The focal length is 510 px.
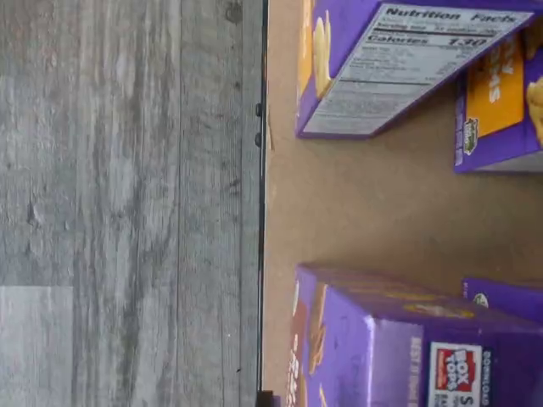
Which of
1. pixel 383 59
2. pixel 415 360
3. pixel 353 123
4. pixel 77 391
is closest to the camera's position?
pixel 415 360

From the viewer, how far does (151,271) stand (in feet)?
1.267

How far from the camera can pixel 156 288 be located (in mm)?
386

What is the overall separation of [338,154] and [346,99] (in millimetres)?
101

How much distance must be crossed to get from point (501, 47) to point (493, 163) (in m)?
0.061

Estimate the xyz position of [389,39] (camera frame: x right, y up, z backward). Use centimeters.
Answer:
(3.4, 5.2, -15.5)

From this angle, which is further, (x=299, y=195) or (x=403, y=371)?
(x=299, y=195)

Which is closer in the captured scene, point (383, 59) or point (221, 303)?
point (383, 59)

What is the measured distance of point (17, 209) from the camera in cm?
38.0

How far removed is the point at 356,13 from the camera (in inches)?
5.97

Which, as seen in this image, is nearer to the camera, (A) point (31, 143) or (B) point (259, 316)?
(B) point (259, 316)

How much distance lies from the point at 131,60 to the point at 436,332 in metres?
0.335

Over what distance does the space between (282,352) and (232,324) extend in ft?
0.248

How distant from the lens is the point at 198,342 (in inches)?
15.25

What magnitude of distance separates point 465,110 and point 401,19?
0.629ft

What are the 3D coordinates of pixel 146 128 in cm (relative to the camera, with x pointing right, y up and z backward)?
(-10.1, 6.4, -39.0)

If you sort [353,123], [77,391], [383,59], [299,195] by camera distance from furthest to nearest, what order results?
1. [77,391]
2. [299,195]
3. [353,123]
4. [383,59]

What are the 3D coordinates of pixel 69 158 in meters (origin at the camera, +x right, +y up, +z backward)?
(-0.156, 0.041, -0.384)

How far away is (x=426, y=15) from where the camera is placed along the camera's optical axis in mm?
138

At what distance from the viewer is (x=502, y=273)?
1.085 ft

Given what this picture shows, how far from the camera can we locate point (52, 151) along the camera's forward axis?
1.257ft

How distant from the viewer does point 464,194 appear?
330 millimetres

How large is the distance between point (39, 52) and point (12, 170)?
90mm
